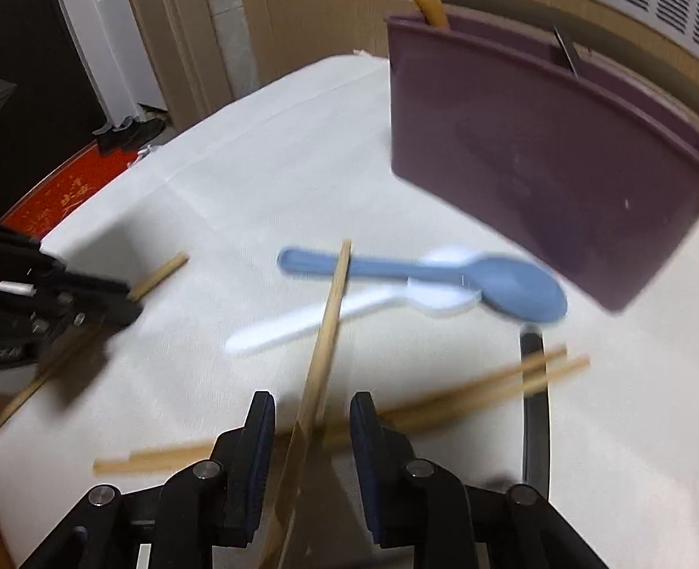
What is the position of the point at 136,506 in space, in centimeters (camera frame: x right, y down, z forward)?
(-4.7, 5.0, 5.7)

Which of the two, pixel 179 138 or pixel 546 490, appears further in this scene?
pixel 179 138

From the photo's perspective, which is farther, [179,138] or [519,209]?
[179,138]

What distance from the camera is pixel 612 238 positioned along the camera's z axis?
138 millimetres

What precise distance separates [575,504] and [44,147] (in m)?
2.052

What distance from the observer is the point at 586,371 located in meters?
0.144

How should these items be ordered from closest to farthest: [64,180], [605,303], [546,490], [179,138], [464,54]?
[546,490], [464,54], [605,303], [179,138], [64,180]

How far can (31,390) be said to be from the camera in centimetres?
14.0

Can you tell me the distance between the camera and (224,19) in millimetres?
422

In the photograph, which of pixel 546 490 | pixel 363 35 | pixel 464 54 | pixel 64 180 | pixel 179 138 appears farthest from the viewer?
pixel 64 180

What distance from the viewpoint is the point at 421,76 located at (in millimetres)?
160

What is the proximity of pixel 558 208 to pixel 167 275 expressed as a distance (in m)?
0.217

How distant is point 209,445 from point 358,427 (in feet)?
0.233

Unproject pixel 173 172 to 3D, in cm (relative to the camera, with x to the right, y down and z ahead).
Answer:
(-14.0, -9.4, 25.2)

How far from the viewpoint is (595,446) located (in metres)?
0.121

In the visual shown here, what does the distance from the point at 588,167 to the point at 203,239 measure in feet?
0.699

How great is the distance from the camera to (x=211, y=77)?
46.8 cm

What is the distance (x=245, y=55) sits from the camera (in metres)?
0.496

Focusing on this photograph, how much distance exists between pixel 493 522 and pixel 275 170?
238 mm

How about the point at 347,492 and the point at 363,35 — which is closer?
the point at 347,492

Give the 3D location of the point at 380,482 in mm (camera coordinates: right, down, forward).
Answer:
(8, 47, 75)

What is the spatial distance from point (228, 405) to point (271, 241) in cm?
9.6

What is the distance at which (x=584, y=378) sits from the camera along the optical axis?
0.464 ft
